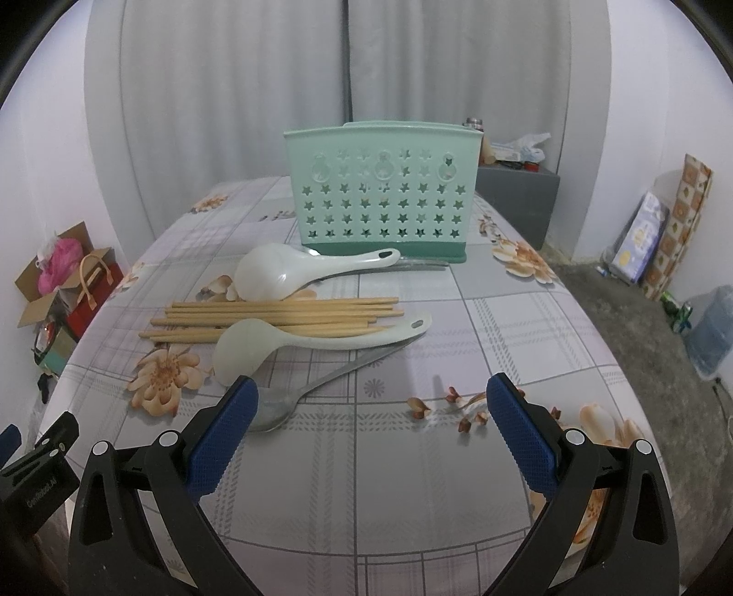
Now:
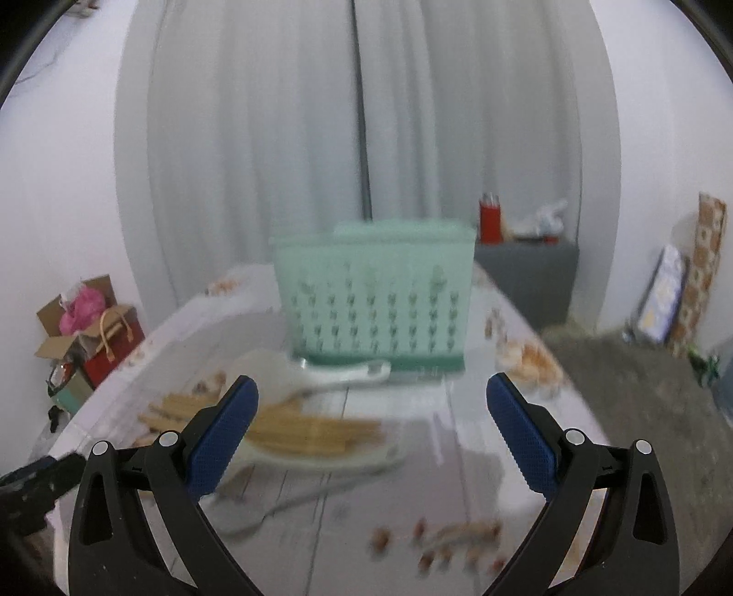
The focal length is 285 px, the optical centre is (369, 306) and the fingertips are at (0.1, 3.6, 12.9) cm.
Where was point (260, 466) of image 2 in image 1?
[284, 349]
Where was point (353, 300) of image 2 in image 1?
[365, 189]
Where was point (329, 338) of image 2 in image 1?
[340, 225]
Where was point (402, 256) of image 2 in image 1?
[414, 147]
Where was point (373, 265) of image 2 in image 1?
[385, 155]
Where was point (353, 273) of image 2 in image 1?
[365, 163]
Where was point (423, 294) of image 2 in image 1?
[433, 183]
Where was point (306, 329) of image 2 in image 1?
[316, 218]
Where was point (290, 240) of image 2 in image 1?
[301, 131]
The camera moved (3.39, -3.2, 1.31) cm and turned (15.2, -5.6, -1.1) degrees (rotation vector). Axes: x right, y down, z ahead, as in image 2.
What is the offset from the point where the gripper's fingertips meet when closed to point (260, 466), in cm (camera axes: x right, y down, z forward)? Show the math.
Match in image 1: (284, 349)
Lens distortion: too large to triangulate
Depth by eye ≈ 16.6 cm
Right of the camera ≈ -7.6 cm
Down from the camera ≈ 11.2 cm
Offset = (right, down, depth) - fingertips = (-7.6, 11.2, 16.6) - (0.1, 3.6, 12.9) = (-7.7, 7.6, 3.7) cm
Between the fingers? no
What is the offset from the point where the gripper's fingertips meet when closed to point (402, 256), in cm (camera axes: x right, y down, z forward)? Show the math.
Match in image 1: (414, 147)
Lens distortion: too large to triangulate
Depth by eye ≈ 19.3 cm
Right of the camera = (x - centre x) × depth / focal length = (402 - 369) × 19.3 / 285 = 2.2 cm
Down from the camera = (y - centre y) × depth / focal length = (256 - 306) × 19.3 / 285 = -3.4 cm
Offset = (right, down, depth) - fingertips = (2.2, -3.4, 19.3) - (0.1, 3.6, 12.9) = (2.1, -7.0, 6.4) cm
Between the fingers? no
